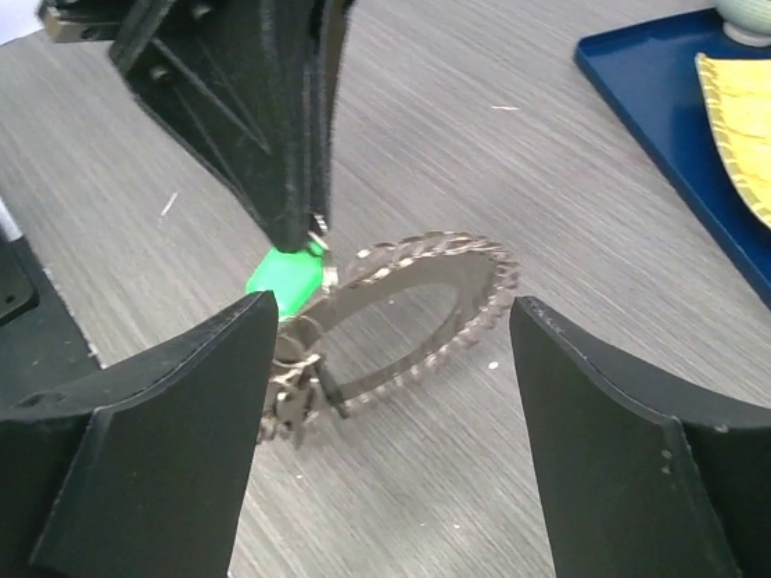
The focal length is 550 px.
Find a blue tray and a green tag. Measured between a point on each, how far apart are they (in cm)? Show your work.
Blue tray: at (641, 65), depth ≈ 50.0 cm
Green tag: at (293, 276), depth ≈ 20.1 cm
Offset in the image plane ≈ 31.7 cm
Depth offset = 50.0 - 20.1 = 29.9 cm
Straight-line distance = sqrt(offset in the image plane^2 + depth offset^2) = sqrt(31.7^2 + 29.9^2) = 43.6 cm
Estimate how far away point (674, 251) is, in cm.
38.8
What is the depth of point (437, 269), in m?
0.228
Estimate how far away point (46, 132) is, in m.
0.482
